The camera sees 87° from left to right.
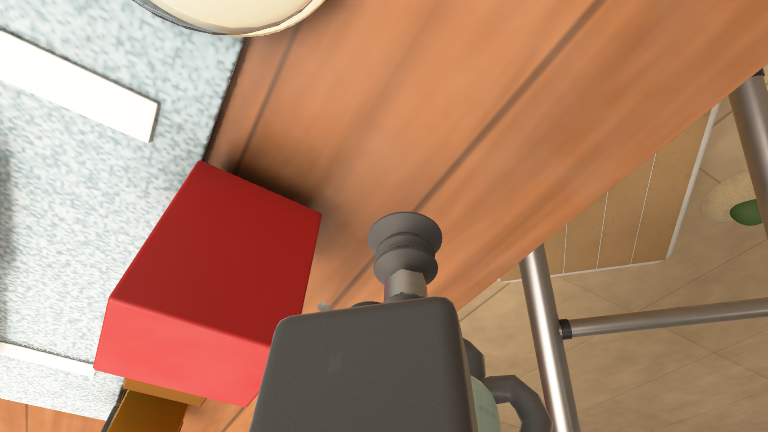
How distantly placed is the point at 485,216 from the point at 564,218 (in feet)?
0.18

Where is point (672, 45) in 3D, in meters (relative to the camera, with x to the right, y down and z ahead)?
(0.147, -0.087, 0.206)

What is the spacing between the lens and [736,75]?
215mm

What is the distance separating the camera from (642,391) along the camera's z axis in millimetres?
2050

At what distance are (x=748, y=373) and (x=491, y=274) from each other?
2.38 metres

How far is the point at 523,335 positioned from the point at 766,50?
1691 mm

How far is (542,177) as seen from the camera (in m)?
0.26

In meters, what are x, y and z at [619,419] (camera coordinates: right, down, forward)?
(1.333, 1.152, 2.280)

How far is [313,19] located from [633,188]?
1058 millimetres

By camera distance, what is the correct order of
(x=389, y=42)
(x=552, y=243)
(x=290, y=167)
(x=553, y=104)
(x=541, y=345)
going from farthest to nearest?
1. (x=552, y=243)
2. (x=541, y=345)
3. (x=290, y=167)
4. (x=553, y=104)
5. (x=389, y=42)

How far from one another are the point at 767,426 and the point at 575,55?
3216mm

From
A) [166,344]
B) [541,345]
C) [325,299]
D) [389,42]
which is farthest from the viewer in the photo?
[541,345]

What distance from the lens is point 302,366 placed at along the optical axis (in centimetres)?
6.2

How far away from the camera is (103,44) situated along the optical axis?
0.20m

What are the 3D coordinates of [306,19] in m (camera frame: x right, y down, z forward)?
(-0.039, -0.098, 0.202)

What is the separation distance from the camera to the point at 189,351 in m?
0.19

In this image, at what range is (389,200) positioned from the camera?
27.9cm

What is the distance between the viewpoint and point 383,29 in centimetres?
20.4

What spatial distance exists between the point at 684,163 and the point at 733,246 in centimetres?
62.9

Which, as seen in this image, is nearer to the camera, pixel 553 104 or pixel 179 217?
pixel 179 217

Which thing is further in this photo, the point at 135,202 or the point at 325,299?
the point at 325,299

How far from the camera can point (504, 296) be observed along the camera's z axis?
61.31 inches

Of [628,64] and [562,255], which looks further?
[562,255]
